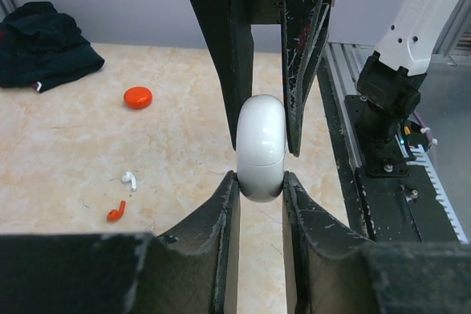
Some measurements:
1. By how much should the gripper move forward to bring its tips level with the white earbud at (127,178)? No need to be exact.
16 centimetres
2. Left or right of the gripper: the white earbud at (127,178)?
left
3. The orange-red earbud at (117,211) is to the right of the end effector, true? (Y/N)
N
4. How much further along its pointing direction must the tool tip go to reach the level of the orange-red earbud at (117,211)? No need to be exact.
11 centimetres
